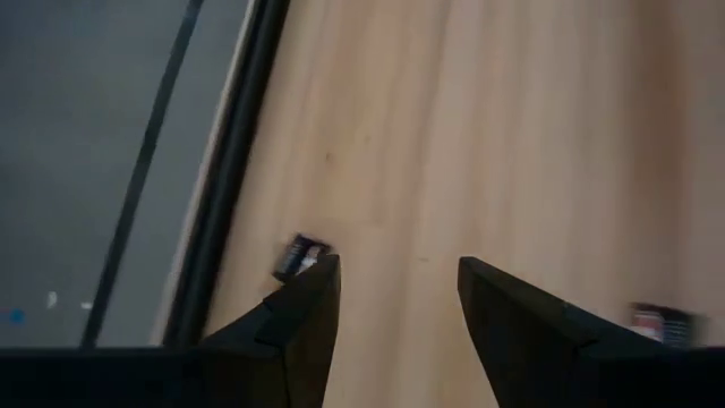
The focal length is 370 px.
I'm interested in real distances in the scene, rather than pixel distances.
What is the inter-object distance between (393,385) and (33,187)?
6.464 feet

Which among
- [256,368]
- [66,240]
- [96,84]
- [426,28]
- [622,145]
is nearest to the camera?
[256,368]

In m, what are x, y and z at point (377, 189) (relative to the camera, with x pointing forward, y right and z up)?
(0.244, 0.008, 0.012)

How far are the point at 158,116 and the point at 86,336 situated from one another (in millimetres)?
860

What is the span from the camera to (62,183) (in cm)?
151.6

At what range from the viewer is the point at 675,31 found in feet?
0.721

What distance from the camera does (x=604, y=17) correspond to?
9.18 inches

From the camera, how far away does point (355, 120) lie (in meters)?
0.261

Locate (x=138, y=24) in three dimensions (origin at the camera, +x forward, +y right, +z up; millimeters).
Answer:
(1625, -1013, 822)

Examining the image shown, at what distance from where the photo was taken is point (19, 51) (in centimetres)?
179.6

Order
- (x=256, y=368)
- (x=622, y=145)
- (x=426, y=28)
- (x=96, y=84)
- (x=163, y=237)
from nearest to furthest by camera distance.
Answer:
(x=256, y=368)
(x=622, y=145)
(x=426, y=28)
(x=163, y=237)
(x=96, y=84)

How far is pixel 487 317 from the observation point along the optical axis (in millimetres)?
86

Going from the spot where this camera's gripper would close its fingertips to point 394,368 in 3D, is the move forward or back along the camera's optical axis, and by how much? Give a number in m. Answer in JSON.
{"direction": "forward", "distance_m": 0.105}

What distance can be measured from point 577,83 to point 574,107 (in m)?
0.016

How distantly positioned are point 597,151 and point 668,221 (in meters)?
0.052

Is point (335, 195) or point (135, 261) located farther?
point (135, 261)

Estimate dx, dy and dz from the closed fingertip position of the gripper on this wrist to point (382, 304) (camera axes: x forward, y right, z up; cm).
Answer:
(11.6, 0.0, -4.0)

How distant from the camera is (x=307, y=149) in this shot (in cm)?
26.5

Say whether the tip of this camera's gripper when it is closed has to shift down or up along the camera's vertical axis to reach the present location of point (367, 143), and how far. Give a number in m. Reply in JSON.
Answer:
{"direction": "up", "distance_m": 0.064}

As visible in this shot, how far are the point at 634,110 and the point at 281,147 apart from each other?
22.9cm

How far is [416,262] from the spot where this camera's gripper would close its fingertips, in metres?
0.120

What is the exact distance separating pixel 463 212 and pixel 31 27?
2517 millimetres

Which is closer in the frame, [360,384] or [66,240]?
[360,384]

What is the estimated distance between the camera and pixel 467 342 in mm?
208

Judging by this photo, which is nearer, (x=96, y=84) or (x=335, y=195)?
(x=335, y=195)

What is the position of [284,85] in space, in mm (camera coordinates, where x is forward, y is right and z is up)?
(285, -62, 95)

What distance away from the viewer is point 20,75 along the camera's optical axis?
1750mm
